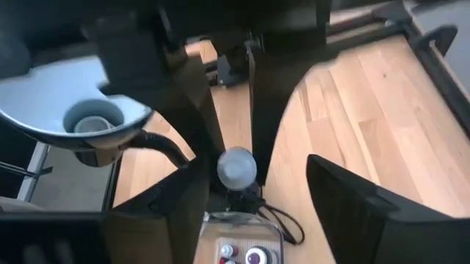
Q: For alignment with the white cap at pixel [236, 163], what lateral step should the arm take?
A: 9 mm to the left
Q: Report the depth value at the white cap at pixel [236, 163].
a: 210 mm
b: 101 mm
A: b: 101 mm
